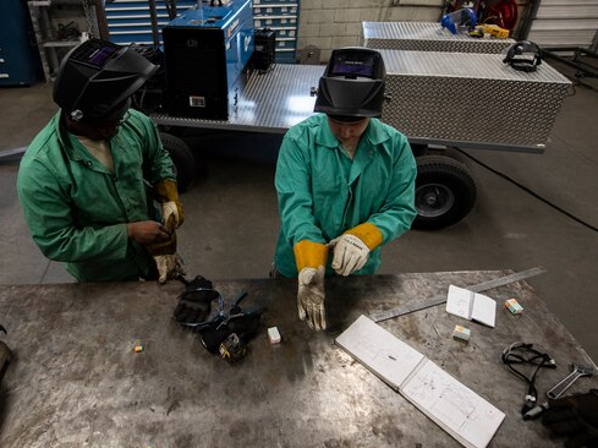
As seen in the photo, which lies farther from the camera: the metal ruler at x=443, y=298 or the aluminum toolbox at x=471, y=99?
the aluminum toolbox

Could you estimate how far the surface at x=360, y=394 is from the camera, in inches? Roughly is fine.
approx. 45 in

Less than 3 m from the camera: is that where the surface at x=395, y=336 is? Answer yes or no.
yes

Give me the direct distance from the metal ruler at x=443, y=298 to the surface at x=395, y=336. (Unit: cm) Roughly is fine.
approx. 22 cm

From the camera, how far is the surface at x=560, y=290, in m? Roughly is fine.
approx. 2.35 m

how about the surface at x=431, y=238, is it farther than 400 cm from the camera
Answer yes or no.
no

